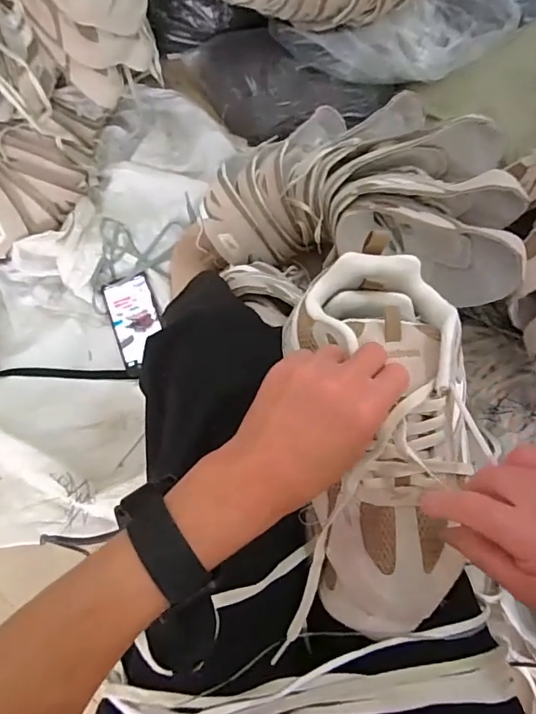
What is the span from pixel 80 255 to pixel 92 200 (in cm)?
12.2

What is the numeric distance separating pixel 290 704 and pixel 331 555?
9.9 centimetres

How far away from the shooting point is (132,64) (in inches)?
28.34

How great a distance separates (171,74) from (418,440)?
87.0 cm

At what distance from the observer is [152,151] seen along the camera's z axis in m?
0.810

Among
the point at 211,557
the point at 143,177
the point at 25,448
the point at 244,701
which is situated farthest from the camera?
the point at 143,177

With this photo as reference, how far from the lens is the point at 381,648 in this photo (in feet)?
1.089

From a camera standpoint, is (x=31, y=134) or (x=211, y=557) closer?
(x=211, y=557)

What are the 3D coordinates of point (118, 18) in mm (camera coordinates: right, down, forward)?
(-201, -454, 628)

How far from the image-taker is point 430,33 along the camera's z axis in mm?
779

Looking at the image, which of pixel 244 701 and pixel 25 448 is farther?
pixel 25 448

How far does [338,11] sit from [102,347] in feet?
2.162

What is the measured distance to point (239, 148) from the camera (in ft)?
2.729

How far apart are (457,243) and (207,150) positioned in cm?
46.9

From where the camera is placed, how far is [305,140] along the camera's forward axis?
791 mm

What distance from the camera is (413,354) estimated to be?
12.83 inches

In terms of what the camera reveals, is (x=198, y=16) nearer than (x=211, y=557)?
No

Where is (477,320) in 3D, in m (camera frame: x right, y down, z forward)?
(0.294, -0.052, 0.657)

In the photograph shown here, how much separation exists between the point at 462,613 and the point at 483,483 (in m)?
0.163

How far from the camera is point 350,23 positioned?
2.521 ft

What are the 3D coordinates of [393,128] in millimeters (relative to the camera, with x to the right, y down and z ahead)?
(190, -346, 709)

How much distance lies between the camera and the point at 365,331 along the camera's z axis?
326mm

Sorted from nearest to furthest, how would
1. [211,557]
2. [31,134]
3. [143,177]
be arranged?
[211,557]
[31,134]
[143,177]
